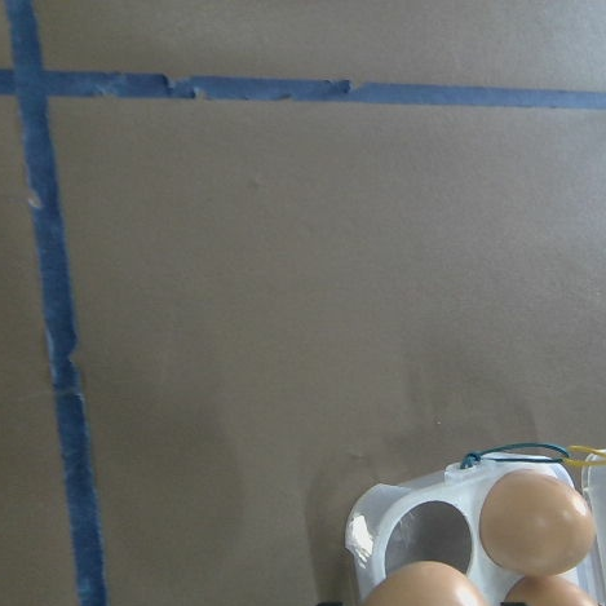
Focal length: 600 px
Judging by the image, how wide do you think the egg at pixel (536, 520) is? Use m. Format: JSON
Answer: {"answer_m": 0.046}
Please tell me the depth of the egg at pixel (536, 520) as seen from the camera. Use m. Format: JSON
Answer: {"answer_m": 0.247}
